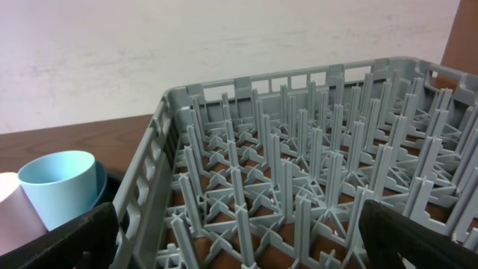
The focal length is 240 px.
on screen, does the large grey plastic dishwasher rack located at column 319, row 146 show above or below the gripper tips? The large grey plastic dishwasher rack located at column 319, row 146 appears above the gripper tips in the 2D image.
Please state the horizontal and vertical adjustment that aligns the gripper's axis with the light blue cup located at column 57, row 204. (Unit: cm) The in-plane displacement from the gripper axis to the light blue cup located at column 57, row 204 amounts to 20.0 centimetres left and 11.1 centimetres down.
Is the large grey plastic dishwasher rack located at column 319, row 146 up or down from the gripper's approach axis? In the gripper's own frame, pointing straight at the large grey plastic dishwasher rack located at column 319, row 146 requires the gripper to move down.
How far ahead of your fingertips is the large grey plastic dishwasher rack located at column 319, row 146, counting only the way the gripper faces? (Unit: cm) The large grey plastic dishwasher rack located at column 319, row 146: 21.2 centimetres.
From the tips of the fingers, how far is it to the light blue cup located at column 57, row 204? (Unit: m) About 0.266 metres from the light blue cup located at column 57, row 204.
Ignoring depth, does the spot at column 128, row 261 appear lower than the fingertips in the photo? Yes.
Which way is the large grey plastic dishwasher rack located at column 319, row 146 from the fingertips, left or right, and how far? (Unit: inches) Roughly 4.2 inches right.
